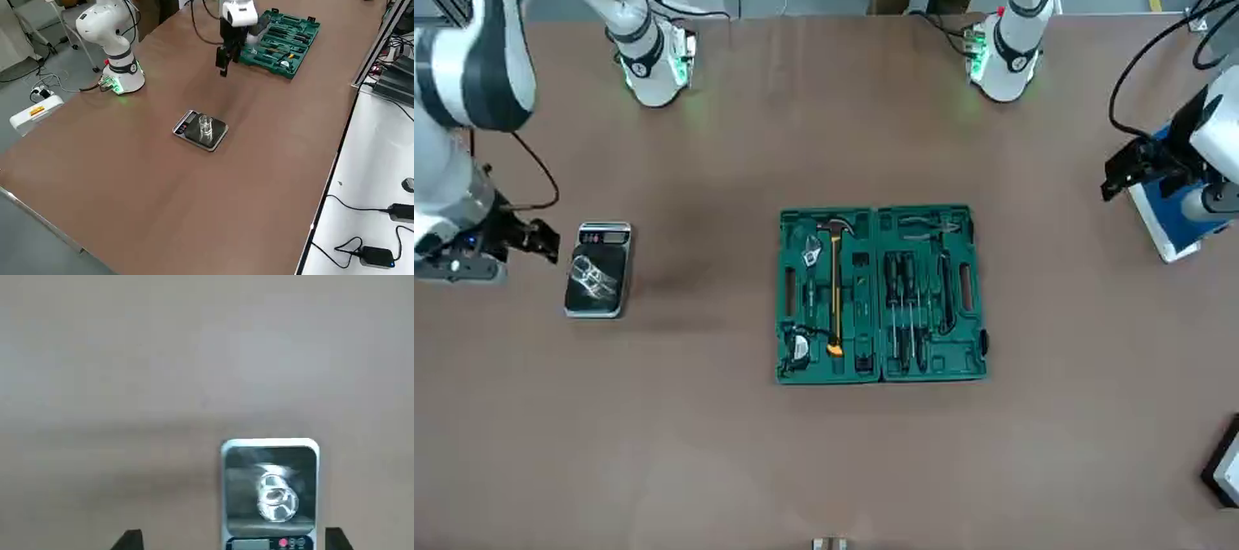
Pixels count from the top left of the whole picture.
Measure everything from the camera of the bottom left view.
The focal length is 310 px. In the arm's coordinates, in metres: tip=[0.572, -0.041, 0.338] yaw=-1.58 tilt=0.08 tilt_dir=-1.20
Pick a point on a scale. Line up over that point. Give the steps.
Scale: pixel (241, 504)
Spot straight below the gripper: (233, 440)
Offset right in the image ≈ 0.012 m
Offset up in the image ≈ -0.099 m
Image right, in the arm's axes = (cos(yaw), sin(yaw)) = (cos(-1.58), sin(-1.58)) = (-0.009, -1.000)
Image up, in the arm's axes = (-sin(yaw), cos(yaw)) = (1.000, -0.009)
Move = offset right × image right + offset up × image up = 0.012 × (-0.009, -1.000) + (-0.099) × (1.000, -0.009) = (-0.099, -0.011) m
Target = tip + move = (0.572, -0.041) + (-0.099, -0.011) = (0.473, -0.052) m
Distance to move = √((-0.099)² + (-0.011)²) = 0.100 m
Lined up to begin with (within 0.02 m)? 0.100 ≥ 0.02, so no
